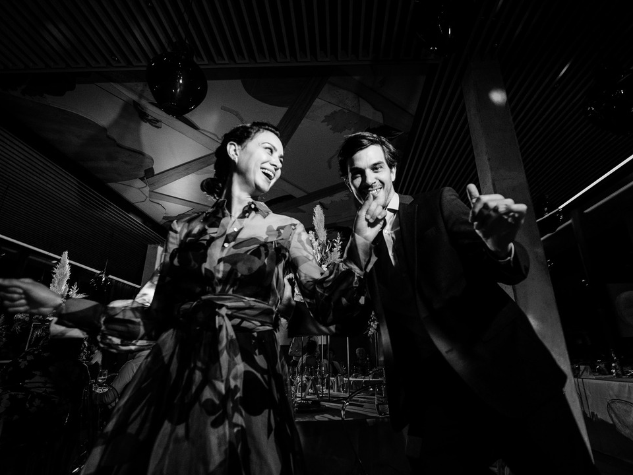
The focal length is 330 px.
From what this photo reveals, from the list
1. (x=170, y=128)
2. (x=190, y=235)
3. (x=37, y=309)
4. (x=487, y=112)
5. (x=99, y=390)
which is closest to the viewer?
(x=37, y=309)

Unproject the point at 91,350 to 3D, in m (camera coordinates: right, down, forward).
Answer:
(-4.49, 2.25, 6.65)

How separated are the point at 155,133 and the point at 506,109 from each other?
5589mm

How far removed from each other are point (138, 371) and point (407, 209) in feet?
3.23

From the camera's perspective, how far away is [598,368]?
5.35 m

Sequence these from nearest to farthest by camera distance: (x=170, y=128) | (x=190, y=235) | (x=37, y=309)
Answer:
(x=37, y=309), (x=190, y=235), (x=170, y=128)

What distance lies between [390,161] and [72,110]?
6.14 meters

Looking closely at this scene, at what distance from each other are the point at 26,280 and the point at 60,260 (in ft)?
40.0

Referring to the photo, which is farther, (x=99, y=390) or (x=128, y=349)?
(x=99, y=390)

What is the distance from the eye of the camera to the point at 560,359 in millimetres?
2658

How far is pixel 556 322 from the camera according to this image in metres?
2.72

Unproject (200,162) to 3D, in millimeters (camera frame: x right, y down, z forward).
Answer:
(-2366, -1539, 6825)

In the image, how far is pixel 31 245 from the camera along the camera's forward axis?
398 inches

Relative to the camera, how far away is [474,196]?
0.93 m

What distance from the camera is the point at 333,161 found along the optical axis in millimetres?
6946

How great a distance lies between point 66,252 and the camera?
31.7 feet

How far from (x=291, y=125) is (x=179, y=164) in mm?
2675

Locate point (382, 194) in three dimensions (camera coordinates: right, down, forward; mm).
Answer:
(236, -155, 1185)

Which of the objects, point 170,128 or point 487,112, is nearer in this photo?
point 487,112

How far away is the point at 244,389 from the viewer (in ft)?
2.80

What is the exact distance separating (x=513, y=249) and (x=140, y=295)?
3.69ft

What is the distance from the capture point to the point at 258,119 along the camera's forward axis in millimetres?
5670

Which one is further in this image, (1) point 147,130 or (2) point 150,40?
(1) point 147,130
